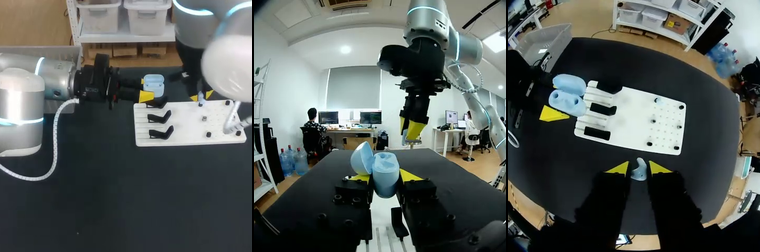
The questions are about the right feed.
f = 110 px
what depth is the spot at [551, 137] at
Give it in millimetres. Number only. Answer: 254
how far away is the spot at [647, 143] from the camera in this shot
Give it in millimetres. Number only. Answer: 275
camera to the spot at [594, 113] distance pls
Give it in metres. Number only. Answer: 0.273
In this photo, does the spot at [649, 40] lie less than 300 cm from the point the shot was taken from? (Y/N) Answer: Y
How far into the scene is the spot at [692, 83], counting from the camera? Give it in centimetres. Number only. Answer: 33.6
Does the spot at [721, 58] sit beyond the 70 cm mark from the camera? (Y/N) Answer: Y
